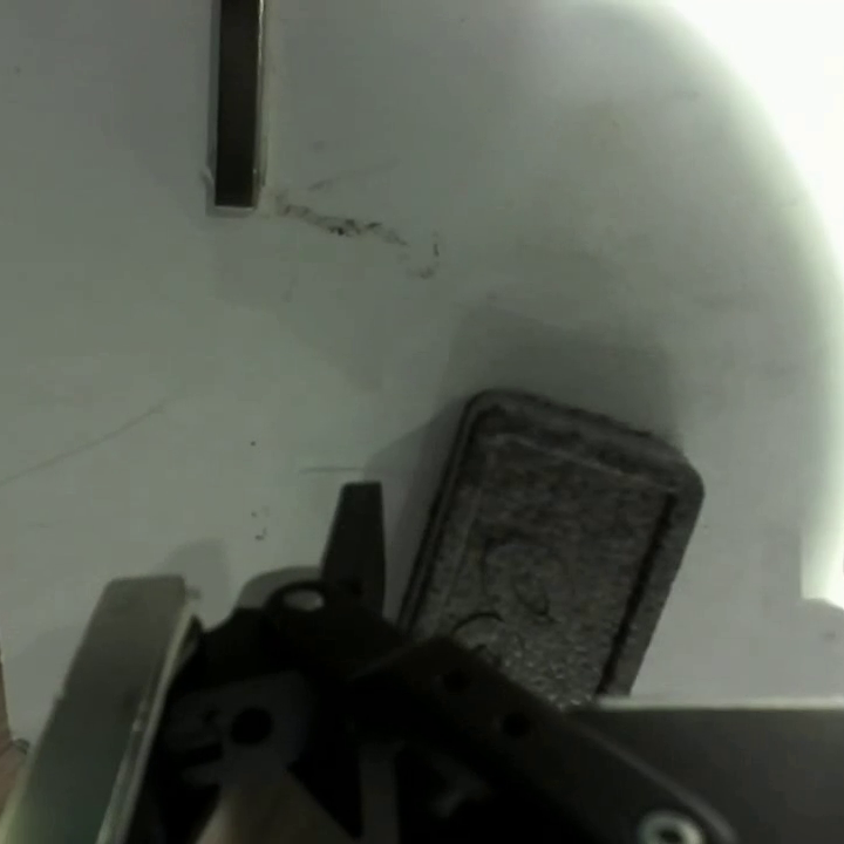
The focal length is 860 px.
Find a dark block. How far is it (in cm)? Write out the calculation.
Position in the image: (552, 539)
Opposite edges: (433, 505), (667, 593)
Size in pixels = sqrt((667 - 433)**2 + (593 - 505)**2) = 250 px
Real size ~ 5.6 cm
Distance = focal length * real size / size in pixels = 860 * 5.6 / 250 = 19.3 cm
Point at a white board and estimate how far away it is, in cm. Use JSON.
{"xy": [94, 327], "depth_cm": 21.3}
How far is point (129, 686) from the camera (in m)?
0.095
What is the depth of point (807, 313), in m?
0.198
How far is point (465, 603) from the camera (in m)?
0.196
